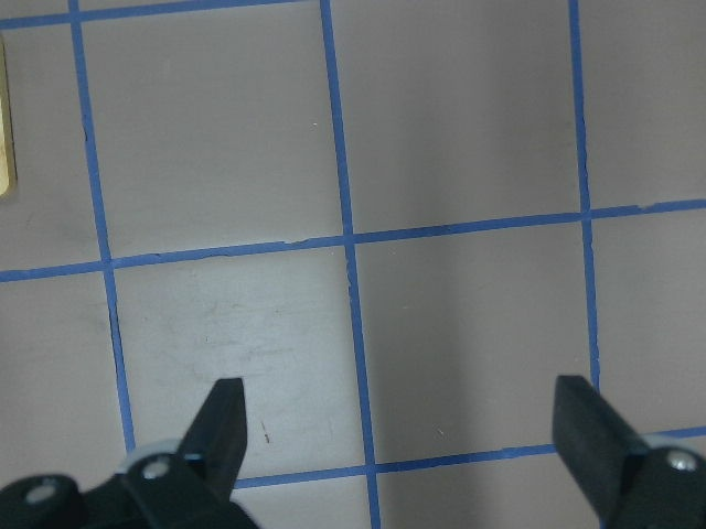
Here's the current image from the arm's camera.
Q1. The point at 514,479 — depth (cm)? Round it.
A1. It's about 54 centimeters away.

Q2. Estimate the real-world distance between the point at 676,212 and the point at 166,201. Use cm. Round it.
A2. Roughly 51 centimeters.

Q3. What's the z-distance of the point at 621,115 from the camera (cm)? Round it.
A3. 51 centimeters or so.

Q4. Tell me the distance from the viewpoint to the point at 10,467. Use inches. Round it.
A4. It's roughly 20 inches from the lens.

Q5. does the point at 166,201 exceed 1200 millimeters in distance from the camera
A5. no

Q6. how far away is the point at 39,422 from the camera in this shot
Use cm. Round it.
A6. The camera is 52 centimeters from the point at 39,422.

